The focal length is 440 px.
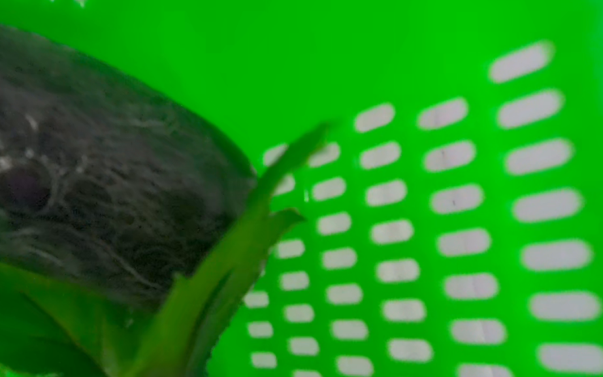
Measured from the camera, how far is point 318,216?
119mm

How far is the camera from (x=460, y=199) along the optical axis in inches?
3.91

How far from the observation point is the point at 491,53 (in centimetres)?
9.2

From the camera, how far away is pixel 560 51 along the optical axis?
86 mm

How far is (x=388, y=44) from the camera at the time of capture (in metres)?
0.098

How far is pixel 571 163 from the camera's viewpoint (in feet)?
0.287

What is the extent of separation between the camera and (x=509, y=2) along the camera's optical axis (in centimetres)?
8.8

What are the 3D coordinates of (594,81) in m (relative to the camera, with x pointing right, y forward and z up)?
(0.042, 0.084, 0.014)

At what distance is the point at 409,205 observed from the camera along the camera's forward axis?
0.346 feet

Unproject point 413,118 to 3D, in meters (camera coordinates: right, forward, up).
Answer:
(0.021, 0.101, 0.013)

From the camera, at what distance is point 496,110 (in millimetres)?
93
